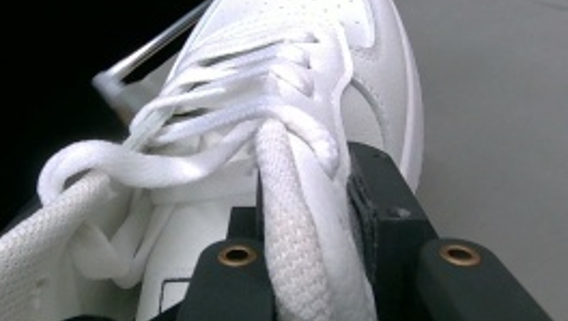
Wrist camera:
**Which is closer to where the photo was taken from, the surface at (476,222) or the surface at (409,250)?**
surface at (409,250)

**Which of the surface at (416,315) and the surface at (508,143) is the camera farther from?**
surface at (508,143)

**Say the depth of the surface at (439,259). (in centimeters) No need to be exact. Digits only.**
7

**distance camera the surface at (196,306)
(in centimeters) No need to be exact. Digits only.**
6

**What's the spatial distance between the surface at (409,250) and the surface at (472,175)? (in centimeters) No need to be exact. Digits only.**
18

